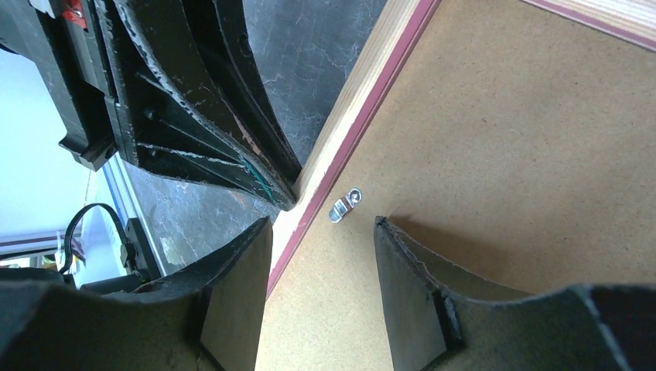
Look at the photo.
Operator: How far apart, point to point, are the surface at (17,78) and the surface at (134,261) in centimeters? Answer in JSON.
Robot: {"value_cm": 28.5}
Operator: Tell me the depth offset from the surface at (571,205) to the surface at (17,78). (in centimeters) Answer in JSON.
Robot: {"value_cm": 31.9}
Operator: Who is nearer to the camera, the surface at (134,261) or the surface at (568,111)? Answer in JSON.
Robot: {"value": "surface at (568,111)"}
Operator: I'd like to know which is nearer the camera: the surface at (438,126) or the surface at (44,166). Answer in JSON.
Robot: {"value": "surface at (438,126)"}
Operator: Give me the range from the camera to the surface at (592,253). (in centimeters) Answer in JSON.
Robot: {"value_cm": 10.6}
